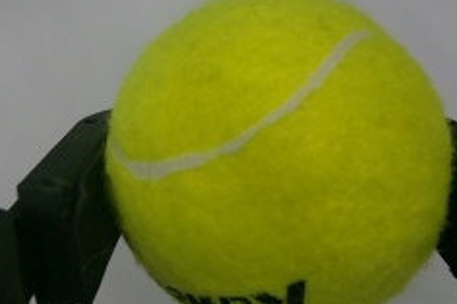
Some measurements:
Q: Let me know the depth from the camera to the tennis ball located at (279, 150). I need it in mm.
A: The depth is 60 millimeters.
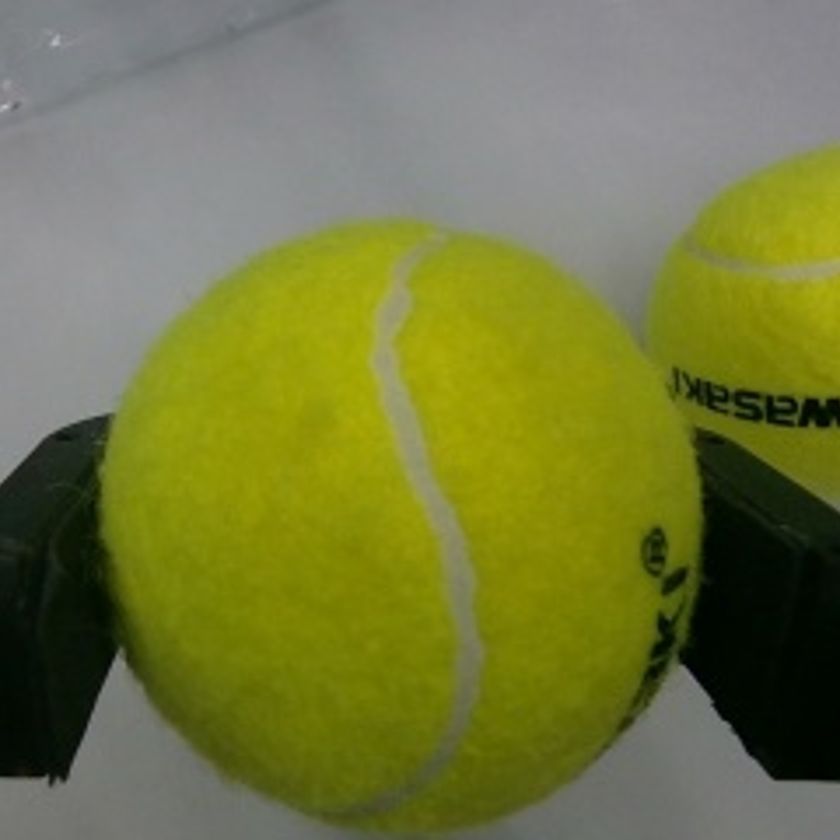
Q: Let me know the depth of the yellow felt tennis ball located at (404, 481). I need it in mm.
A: The depth is 62 millimeters.
